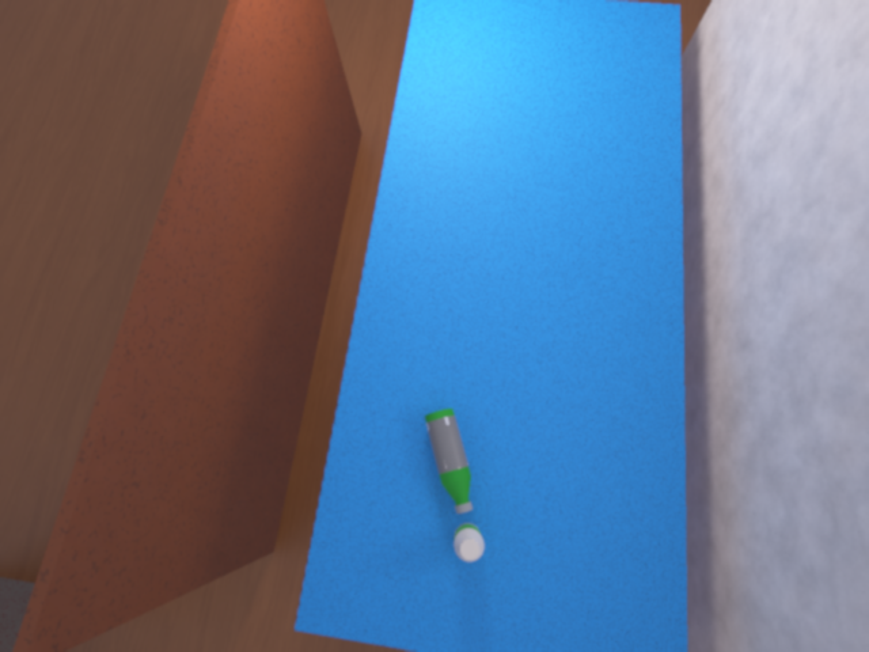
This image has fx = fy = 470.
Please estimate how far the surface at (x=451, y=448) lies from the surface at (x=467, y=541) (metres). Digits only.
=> 0.163
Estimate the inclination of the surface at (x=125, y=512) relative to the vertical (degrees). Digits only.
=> 0
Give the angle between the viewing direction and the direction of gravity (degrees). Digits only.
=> 17
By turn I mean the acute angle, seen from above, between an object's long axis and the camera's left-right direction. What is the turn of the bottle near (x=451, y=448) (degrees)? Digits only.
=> 75
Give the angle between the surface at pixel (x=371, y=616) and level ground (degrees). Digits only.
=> 0
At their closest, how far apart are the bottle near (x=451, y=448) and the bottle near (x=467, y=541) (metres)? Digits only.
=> 0.022
